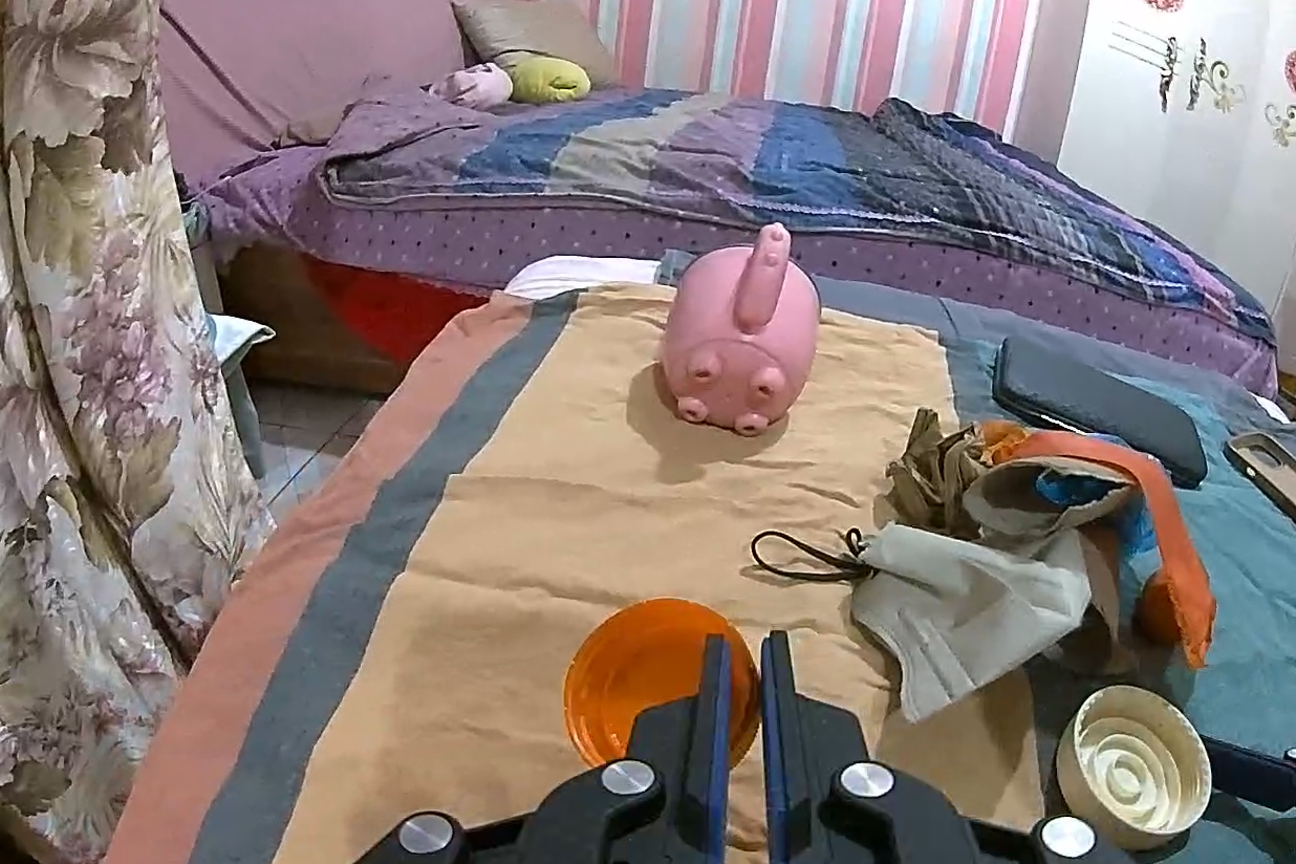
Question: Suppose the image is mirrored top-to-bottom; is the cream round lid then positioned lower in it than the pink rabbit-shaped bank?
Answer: No

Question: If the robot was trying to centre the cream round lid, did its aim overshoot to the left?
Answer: Yes

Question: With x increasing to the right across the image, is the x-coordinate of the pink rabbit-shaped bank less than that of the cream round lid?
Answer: Yes

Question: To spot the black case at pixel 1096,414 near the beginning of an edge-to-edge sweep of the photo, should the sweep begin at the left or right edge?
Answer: Right

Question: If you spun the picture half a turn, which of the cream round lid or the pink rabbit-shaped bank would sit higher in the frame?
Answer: The cream round lid

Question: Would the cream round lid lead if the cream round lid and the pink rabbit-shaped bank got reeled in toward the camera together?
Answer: Yes

